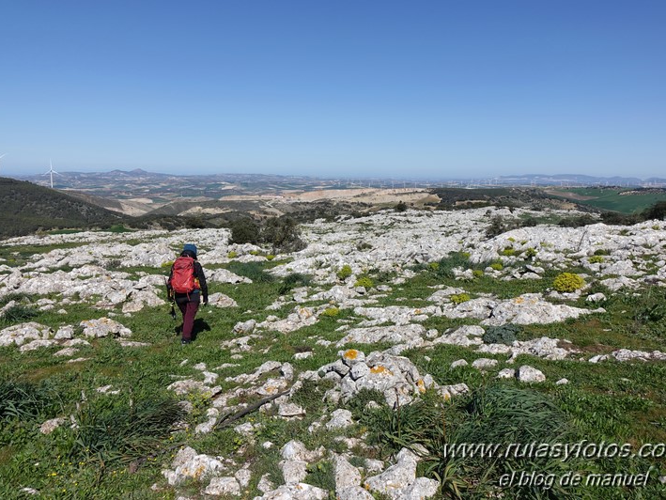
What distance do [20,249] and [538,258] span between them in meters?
43.3

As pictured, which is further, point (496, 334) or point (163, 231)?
point (163, 231)

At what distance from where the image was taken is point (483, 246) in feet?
78.4

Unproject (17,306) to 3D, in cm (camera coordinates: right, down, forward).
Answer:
(-1216, 220, 1381)

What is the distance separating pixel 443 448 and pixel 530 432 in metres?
1.24

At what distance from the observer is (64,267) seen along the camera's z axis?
926 inches

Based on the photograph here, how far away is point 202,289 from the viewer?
11275 mm

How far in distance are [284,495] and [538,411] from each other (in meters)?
4.14

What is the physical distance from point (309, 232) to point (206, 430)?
40.2m

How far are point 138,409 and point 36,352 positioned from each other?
643 centimetres

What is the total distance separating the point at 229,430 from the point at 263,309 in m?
9.32

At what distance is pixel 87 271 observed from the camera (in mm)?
20204

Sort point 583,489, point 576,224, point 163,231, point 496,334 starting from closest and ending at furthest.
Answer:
point 583,489, point 496,334, point 576,224, point 163,231

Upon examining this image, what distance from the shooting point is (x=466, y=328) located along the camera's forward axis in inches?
422

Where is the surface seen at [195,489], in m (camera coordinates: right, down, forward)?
(-1.93, 3.36, 5.01)

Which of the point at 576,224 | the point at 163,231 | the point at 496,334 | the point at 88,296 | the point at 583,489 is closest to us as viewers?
the point at 583,489

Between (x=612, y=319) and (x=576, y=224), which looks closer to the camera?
(x=612, y=319)

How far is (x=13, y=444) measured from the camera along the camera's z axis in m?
6.00

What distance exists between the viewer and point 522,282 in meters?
17.1

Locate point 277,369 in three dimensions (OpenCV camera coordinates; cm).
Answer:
(-138, 299, 890)

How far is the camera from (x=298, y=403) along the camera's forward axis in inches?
275

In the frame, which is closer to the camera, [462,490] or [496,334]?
[462,490]

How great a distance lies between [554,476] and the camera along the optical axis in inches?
178
